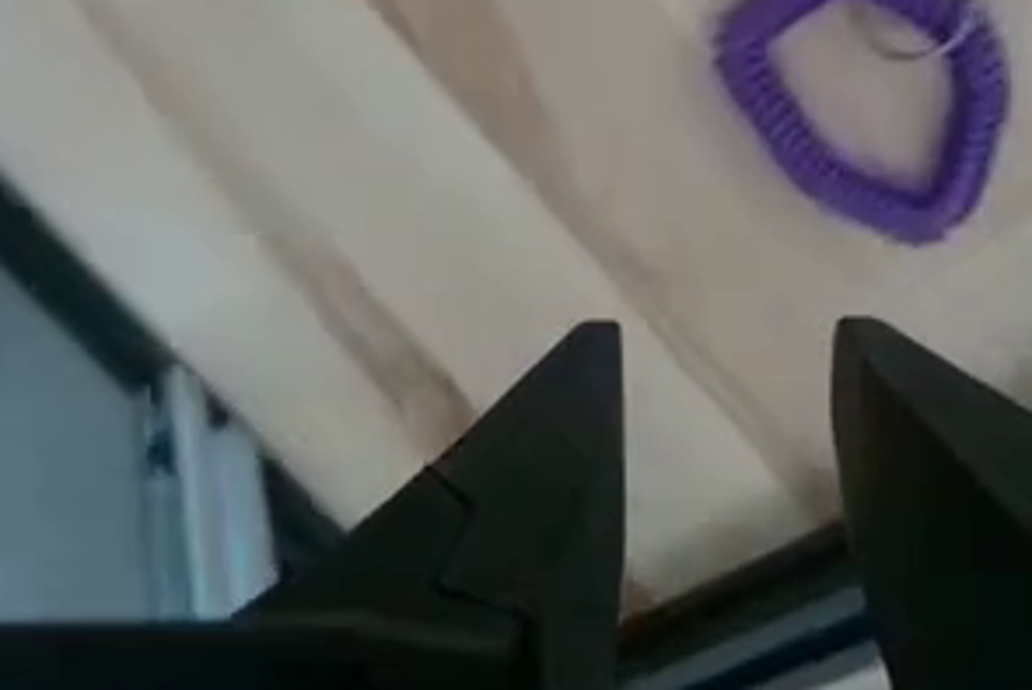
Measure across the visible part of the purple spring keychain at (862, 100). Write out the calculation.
True size ≈ 4.3 cm
Edge pixels: (773, 160), (988, 17)
Size in pixels = √((988 - 773)² + (160 - 17)²) = 258 px
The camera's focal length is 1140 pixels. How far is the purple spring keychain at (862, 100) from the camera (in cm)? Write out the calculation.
Distance = focal length × true size / size in pixels = 1140 × 4.3 / 258 = 19.0 cm
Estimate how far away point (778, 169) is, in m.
0.20
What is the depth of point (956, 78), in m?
0.19
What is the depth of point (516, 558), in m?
0.06
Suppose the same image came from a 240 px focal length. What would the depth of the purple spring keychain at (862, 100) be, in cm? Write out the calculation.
Distance = focal length × true size / size in pixels = 240 × 4.3 / 258 = 4.0 cm
